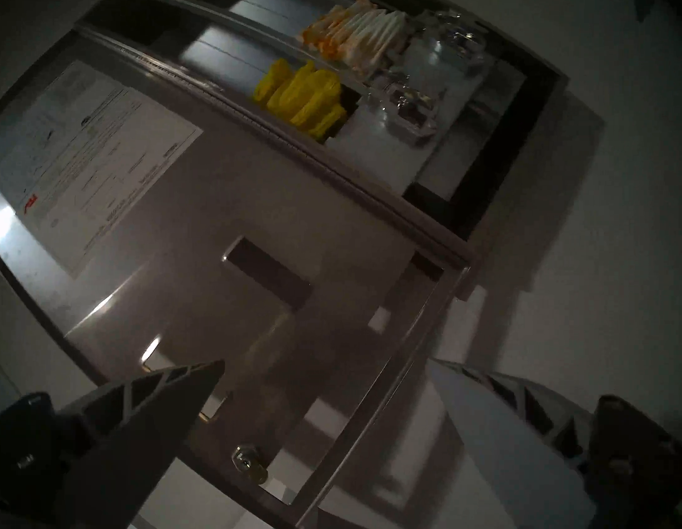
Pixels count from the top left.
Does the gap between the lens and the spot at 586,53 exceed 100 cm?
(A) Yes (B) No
(B) No
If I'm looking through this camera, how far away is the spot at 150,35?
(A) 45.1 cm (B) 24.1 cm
(A) 45.1 cm
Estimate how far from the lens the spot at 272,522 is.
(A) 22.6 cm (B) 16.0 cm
(A) 22.6 cm
